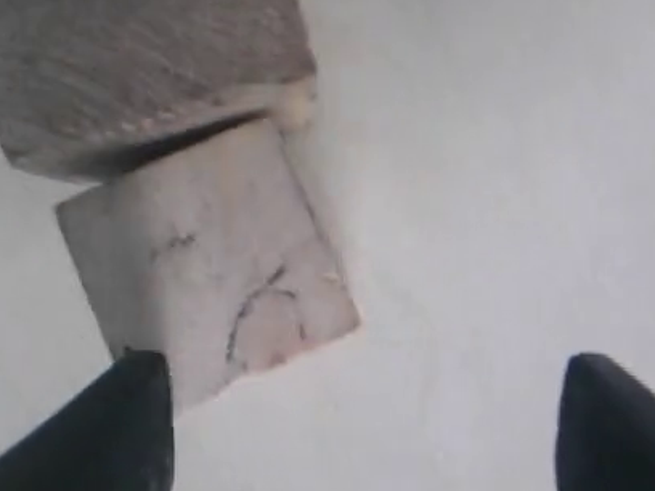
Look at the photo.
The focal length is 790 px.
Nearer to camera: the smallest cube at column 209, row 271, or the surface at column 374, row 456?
The smallest cube at column 209, row 271.
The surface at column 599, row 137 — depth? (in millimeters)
171mm.
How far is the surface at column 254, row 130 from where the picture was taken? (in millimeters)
132mm.
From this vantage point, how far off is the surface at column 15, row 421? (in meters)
0.171m.
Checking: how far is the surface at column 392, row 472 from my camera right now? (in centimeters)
17.2cm.
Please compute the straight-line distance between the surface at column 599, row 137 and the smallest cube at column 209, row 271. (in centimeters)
9.4cm.
